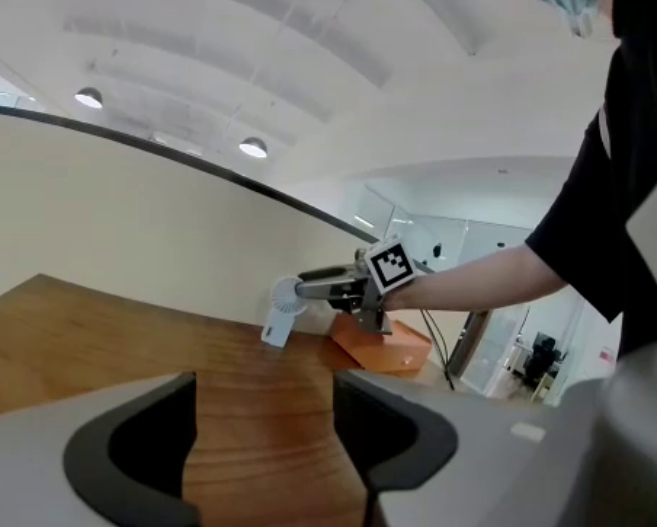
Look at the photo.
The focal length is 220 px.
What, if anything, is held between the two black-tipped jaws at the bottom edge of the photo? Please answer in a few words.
Nothing; they are empty.
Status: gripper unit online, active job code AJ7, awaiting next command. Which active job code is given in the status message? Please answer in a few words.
Job code AJ7
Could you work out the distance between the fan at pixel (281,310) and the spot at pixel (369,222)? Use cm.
414.2
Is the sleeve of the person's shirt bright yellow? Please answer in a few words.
No, it is black.
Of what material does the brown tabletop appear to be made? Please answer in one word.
Wood
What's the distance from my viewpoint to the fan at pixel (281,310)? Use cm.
37.6
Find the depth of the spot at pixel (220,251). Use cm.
36.0
